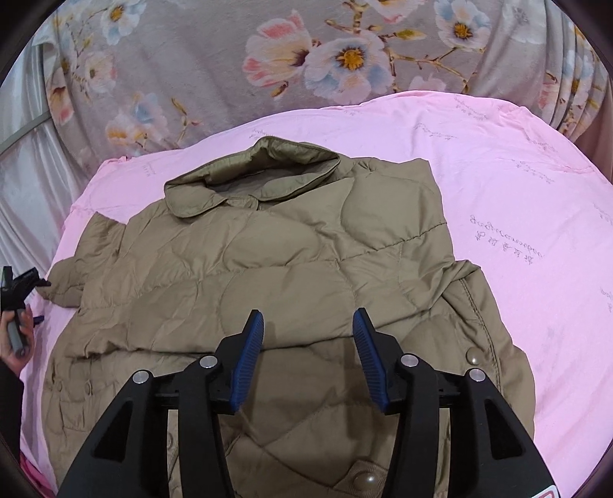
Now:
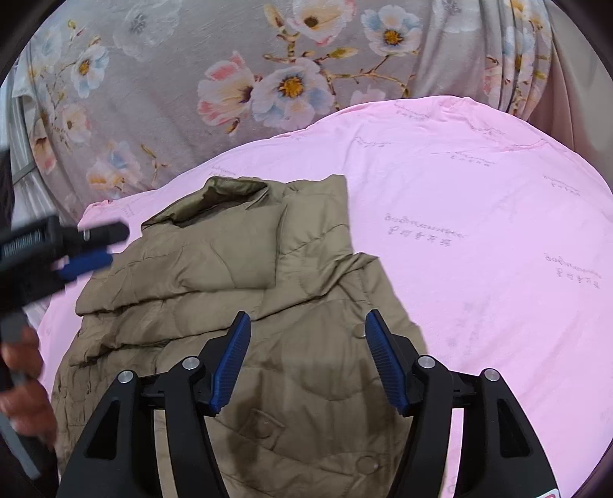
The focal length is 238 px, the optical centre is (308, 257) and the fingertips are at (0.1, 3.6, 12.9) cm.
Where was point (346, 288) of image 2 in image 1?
[452, 301]
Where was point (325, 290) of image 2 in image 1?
[432, 303]
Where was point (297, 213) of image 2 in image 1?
[384, 199]
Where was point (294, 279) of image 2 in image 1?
[393, 285]
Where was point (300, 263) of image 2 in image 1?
[398, 265]
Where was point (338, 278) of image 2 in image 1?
[444, 289]
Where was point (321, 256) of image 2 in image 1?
[424, 261]
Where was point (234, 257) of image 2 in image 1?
[304, 242]
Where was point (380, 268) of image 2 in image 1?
[484, 281]
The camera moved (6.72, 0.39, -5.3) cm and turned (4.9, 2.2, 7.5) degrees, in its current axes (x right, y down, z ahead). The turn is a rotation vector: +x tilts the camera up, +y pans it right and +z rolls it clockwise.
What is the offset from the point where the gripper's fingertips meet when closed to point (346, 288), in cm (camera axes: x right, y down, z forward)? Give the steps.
Same point in image 1: (452, 301)
Lens distortion: too large to triangulate
Estimated depth ≈ 18.3 cm
Right of the camera = (x - centre x) * depth / focal length = (346 - 308) * 18.3 / 238 = 2.9 cm
Down from the camera = (y - centre y) * depth / focal length = (288 - 257) * 18.3 / 238 = 2.4 cm
From the fingertips = (right, down, depth) - fingertips = (2.9, 2.4, 18.3) - (0.1, 3.6, 12.9) = (2.8, -1.2, 5.4) cm
Between the fingers? no
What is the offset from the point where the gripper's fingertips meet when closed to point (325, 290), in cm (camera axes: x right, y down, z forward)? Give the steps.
Same point in image 1: (432, 303)
Lens distortion: too large to triangulate
Estimated depth ≈ 18.9 cm
Right of the camera = (x - centre x) * depth / focal length = (325 - 308) * 18.9 / 238 = 1.3 cm
Down from the camera = (y - centre y) * depth / focal length = (290 - 257) * 18.9 / 238 = 2.6 cm
From the fingertips = (right, down, depth) - fingertips = (1.3, 2.6, 18.9) - (0.1, 3.6, 12.9) = (1.2, -1.0, 6.0) cm
Between the fingers? no
